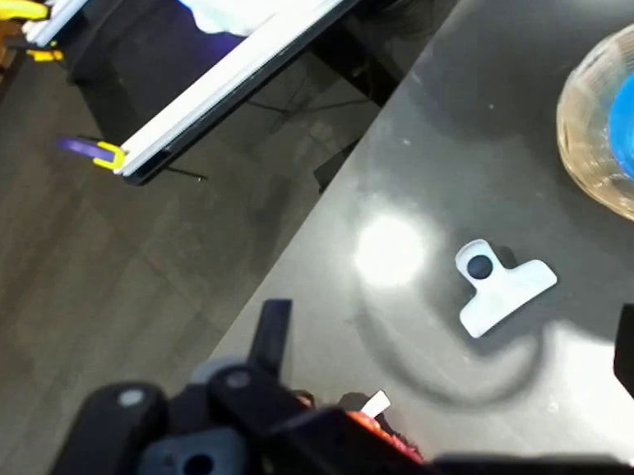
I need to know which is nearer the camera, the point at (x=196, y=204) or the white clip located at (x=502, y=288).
white clip located at (x=502, y=288)
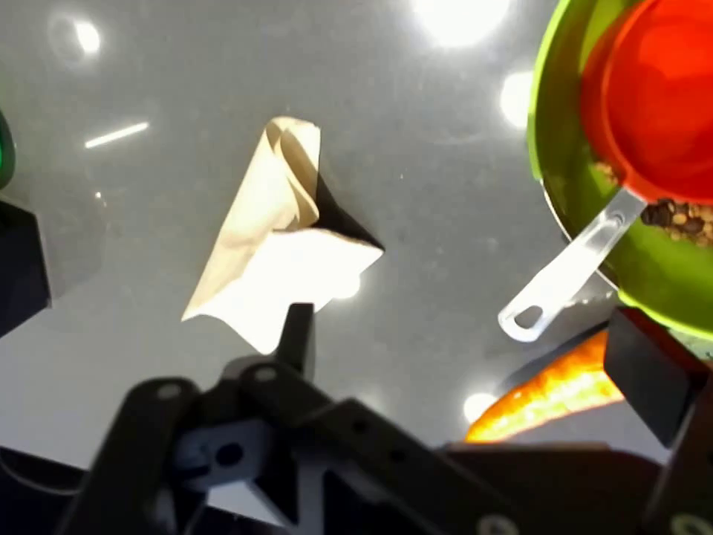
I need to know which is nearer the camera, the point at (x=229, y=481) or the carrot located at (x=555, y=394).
point at (x=229, y=481)
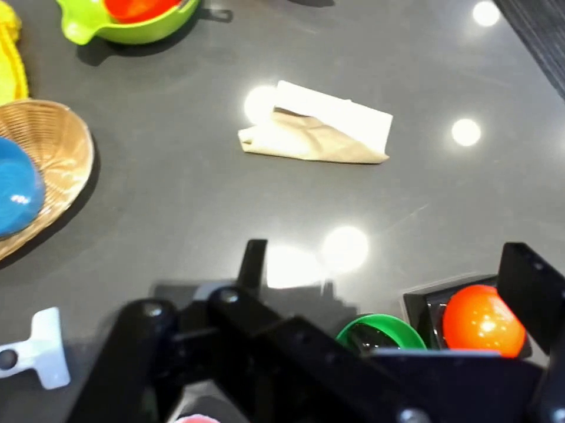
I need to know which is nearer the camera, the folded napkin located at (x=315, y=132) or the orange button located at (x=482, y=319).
orange button
